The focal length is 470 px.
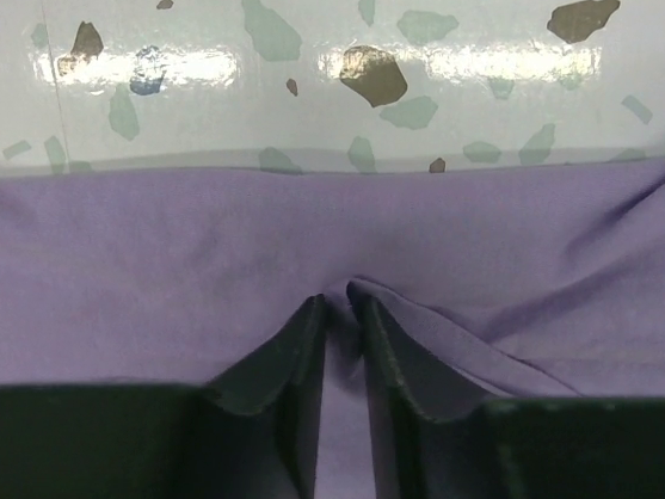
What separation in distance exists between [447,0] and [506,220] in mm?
66

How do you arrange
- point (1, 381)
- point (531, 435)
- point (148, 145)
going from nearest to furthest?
point (531, 435)
point (148, 145)
point (1, 381)

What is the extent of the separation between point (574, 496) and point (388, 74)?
132 mm

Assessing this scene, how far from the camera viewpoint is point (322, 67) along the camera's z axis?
0.143 m

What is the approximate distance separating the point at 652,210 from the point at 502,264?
44mm

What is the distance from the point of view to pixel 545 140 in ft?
0.468

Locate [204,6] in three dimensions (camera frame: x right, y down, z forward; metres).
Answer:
(-0.038, -0.073, 0.141)

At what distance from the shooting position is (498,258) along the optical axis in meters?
0.137

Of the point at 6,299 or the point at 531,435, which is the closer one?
the point at 531,435

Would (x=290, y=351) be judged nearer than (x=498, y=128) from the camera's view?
Yes

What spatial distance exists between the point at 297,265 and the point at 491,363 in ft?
0.228

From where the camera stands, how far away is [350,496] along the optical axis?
0.172 m

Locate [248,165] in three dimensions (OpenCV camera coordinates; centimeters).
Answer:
(-2.7, -2.7, 15.4)

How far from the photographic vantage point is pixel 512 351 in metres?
0.149

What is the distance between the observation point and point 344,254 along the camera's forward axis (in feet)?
0.472

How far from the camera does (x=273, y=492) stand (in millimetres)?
61

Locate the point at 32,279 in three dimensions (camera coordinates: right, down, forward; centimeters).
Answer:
(-10.2, 1.0, 16.2)

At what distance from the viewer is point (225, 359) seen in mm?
165

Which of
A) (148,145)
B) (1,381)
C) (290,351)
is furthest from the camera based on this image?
(1,381)

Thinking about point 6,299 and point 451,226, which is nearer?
point 451,226

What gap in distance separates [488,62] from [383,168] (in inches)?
1.74

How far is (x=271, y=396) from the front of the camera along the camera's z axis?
71mm
